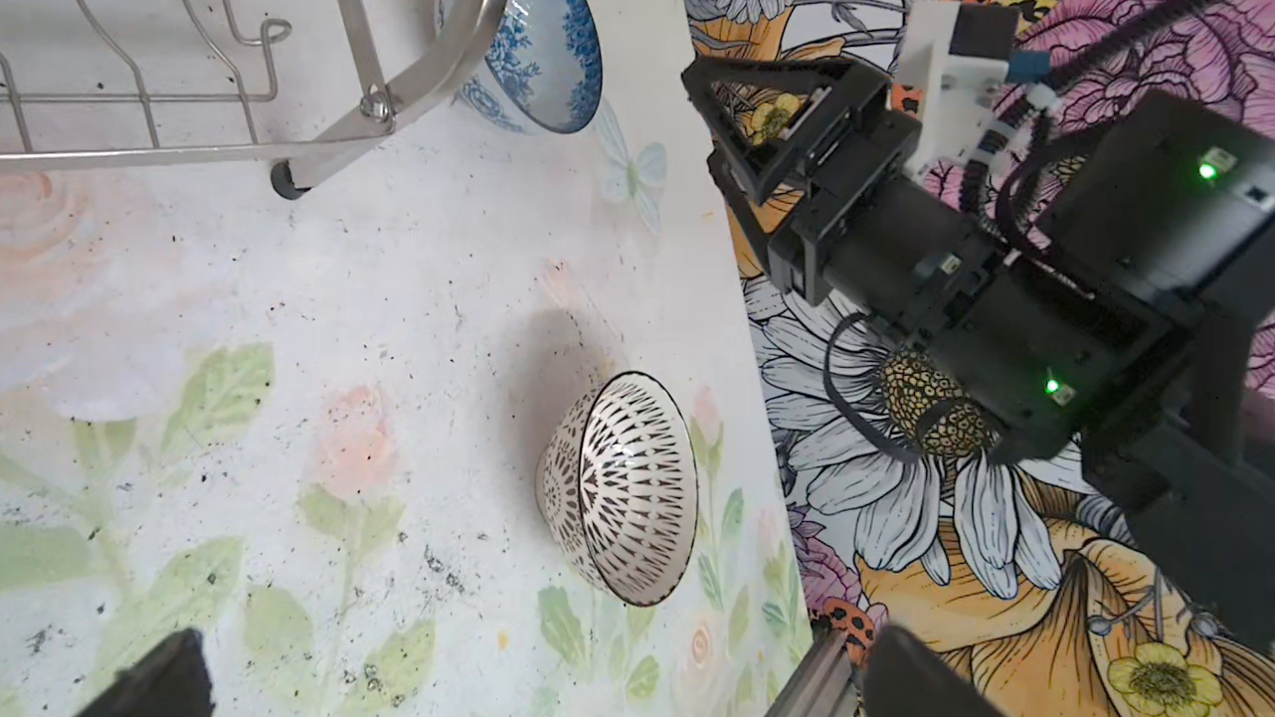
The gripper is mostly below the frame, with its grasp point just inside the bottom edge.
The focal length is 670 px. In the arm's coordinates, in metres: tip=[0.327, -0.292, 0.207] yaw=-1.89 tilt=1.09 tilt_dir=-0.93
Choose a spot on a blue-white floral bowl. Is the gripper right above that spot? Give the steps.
Blue-white floral bowl: pixel (541, 78)
Going straight down, the gripper lands at: (82, 609)
Gap right in the image ≈ 0.187 m
Gap up in the image ≈ 0.277 m
Image right, in the arm's axes = (cos(yaw), sin(yaw)) = (cos(-1.89), sin(-1.89)) = (-0.314, -0.949)
Image up, in the arm's axes = (-sin(yaw), cos(yaw)) = (0.949, -0.314)
Move = gap right · image right + gap up · image up = 0.187 · (-0.314, -0.949) + 0.277 · (0.949, -0.314) = (0.204, -0.264) m
Target = tip + move = (0.327, -0.292) + (0.204, -0.264) = (0.531, -0.556) m
Length of the move = √(0.204² + (-0.264)²) = 0.334 m
Lined up (within 0.02 m)? 0.334 ≥ 0.02, so no
